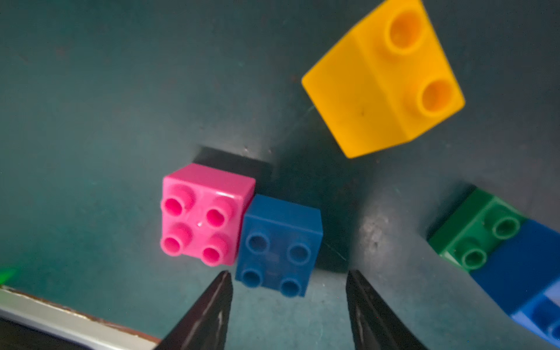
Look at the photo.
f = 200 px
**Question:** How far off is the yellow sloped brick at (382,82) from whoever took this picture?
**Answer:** About 53 mm

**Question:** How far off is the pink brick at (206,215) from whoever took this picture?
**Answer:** About 75 mm

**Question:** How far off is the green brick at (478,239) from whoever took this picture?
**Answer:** About 82 mm

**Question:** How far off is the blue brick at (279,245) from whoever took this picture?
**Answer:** About 77 mm

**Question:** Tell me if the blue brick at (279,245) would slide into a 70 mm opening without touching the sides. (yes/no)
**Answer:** Yes

